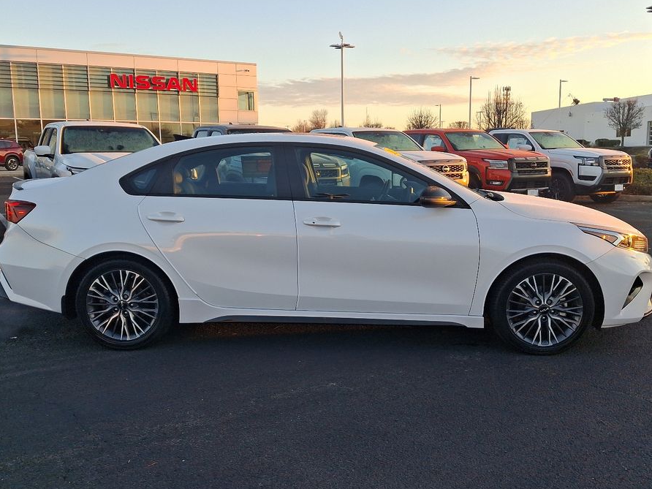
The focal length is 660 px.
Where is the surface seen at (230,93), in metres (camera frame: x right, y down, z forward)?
(-6.59, -10.40, 45.84)

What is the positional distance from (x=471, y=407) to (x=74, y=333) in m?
3.38

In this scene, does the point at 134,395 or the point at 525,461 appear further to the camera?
the point at 134,395

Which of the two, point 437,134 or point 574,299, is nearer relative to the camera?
point 574,299

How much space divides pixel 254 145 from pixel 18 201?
1941 mm

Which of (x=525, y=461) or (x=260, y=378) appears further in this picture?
(x=260, y=378)

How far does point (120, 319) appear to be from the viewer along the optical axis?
5119 mm

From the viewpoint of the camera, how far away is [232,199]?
510 centimetres

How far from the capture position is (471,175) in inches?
598

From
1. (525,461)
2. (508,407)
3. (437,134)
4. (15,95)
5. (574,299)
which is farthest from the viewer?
(15,95)

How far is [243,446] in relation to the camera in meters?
3.56

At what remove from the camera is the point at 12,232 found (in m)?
5.25

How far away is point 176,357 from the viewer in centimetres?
502

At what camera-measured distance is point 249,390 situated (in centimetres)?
436

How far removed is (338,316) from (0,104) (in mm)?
39948

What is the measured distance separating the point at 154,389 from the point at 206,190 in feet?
5.21

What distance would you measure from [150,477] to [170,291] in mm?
2066

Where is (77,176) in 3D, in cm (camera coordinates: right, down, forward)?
(-200, -55, 533)

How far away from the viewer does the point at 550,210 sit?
5.26m

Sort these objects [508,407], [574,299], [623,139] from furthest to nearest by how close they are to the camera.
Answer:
[623,139] > [574,299] > [508,407]

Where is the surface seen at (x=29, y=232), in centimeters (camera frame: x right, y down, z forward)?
(-233, -10, 518)

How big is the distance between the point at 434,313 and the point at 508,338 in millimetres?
591

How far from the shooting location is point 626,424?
12.7 feet
